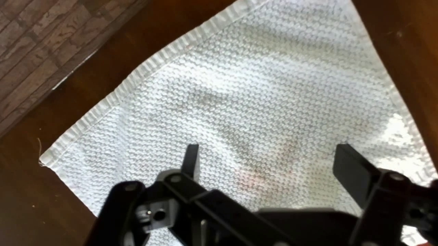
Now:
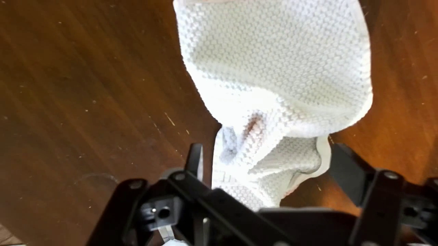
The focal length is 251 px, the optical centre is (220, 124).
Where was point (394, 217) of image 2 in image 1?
on the gripper
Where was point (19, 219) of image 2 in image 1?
out of view
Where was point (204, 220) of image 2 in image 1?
on the gripper
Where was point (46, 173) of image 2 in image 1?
out of view
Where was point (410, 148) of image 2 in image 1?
out of view
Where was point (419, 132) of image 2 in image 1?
out of view
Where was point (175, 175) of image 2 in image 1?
on the gripper
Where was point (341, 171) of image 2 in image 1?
on the gripper
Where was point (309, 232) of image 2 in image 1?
on the gripper
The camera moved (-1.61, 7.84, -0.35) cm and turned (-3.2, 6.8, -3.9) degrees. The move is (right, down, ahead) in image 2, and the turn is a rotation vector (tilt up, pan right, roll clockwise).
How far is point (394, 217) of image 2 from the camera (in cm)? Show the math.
In image 1: it moves with the camera, so can't triangulate
Estimated depth ≈ 8.3 cm
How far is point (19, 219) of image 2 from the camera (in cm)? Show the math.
In image 1: out of view, so can't triangulate
Estimated depth ≈ 27.9 cm
